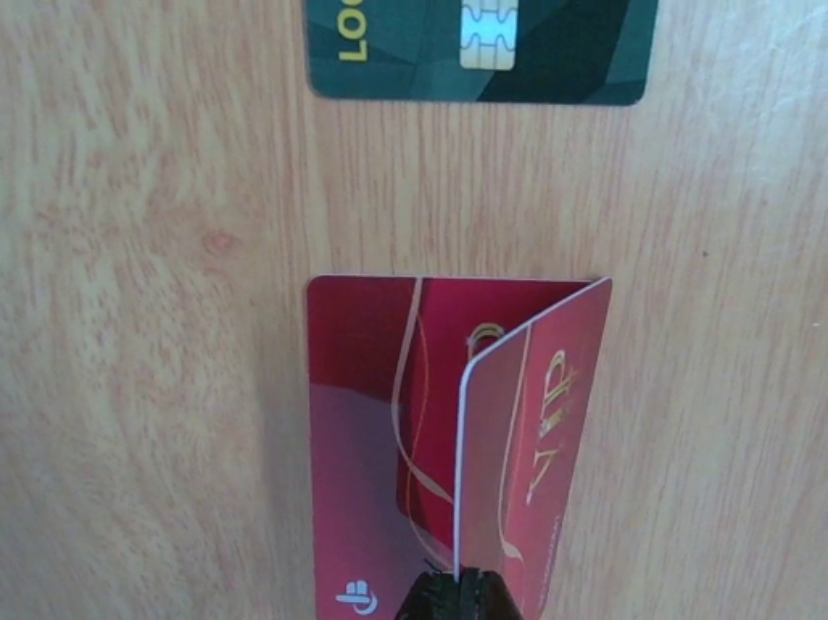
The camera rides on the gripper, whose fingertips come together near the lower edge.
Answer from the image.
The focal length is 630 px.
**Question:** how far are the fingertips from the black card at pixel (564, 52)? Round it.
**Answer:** approx. 9 centimeters

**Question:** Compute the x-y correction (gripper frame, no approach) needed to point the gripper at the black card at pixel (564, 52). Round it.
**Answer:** right 2 centimeters / up 8 centimeters

